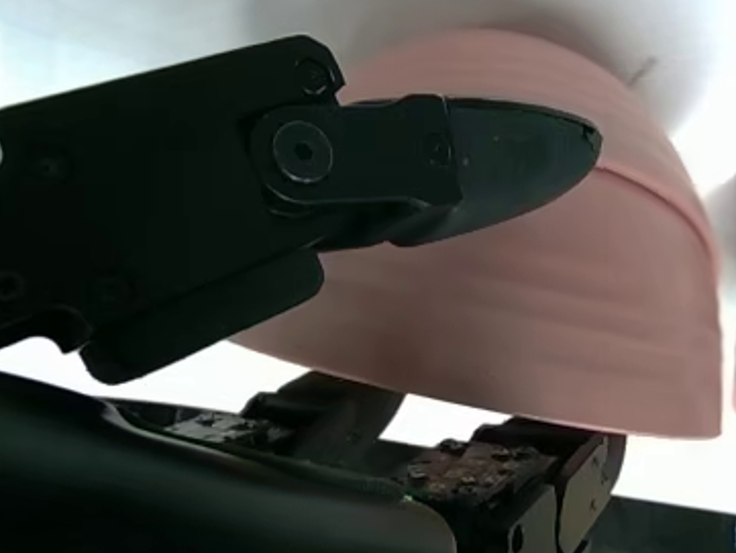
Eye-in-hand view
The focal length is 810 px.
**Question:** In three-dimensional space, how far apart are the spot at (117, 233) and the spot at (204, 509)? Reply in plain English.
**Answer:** The distance is about 2.7 cm.

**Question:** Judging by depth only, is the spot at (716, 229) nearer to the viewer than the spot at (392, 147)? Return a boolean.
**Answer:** false

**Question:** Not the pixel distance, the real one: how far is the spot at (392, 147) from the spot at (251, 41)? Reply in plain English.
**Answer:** Around 13.7 cm.

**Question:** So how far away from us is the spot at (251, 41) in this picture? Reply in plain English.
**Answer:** Approximately 22.1 cm.

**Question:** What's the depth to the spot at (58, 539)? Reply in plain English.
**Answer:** I'd say 5.9 cm.

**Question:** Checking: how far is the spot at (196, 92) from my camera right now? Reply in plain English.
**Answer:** The camera is 8.4 cm from the spot at (196, 92).

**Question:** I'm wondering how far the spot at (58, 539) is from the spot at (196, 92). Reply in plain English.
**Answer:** Around 4.5 cm, point to point.

